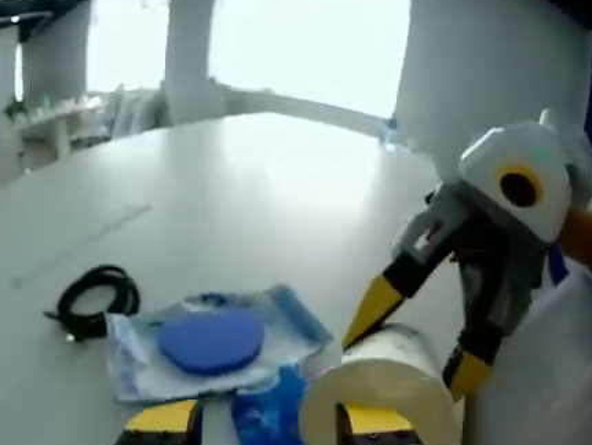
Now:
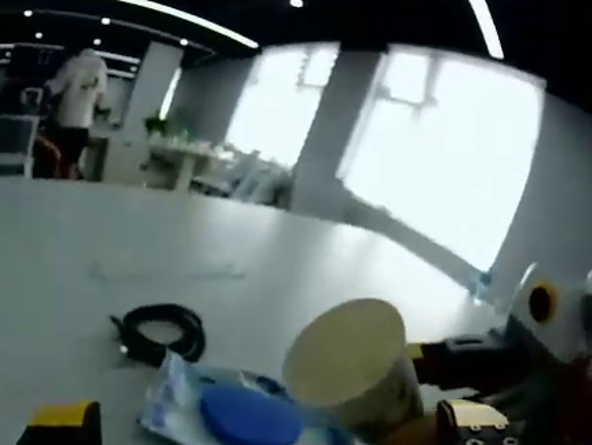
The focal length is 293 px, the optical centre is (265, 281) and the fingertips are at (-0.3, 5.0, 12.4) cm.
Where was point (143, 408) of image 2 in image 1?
[113, 382]
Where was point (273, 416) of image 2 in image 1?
[232, 329]
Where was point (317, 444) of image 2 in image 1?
[284, 337]
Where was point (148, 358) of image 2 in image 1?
[92, 333]
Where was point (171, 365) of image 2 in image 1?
[116, 328]
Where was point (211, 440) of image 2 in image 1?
[186, 380]
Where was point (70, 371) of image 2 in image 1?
[40, 385]
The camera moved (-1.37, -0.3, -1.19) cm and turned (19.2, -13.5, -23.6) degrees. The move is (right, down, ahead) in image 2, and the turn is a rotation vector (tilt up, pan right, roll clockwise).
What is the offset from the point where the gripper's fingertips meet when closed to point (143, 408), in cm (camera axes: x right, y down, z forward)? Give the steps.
Same point in image 1: (113, 382)
Lens distortion: too large to triangulate
Depth ≈ 22.2 cm
Right of the camera ≈ -10.6 cm
Down from the camera ≈ 11.1 cm
From the fingertips = (right, down, depth) − fingertips = (-10.6, 11.1, 22.2) − (-0.3, 5.0, 12.4) = (-10.3, 6.1, 9.8) cm
Would closing now pinch that exact spot? no
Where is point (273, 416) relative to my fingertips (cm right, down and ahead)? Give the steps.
Same point in image 1: (232, 329)
Lens distortion: too large to triangulate
Depth ≈ 27.6 cm
Right of the camera ≈ 0.8 cm
Down from the camera ≈ 13.8 cm
From the fingertips = (right, down, depth) − fingertips = (0.8, 13.8, 27.6) − (-0.3, 5.0, 12.4) = (1.1, 8.8, 15.2) cm
Would closing now pinch that exact spot? no
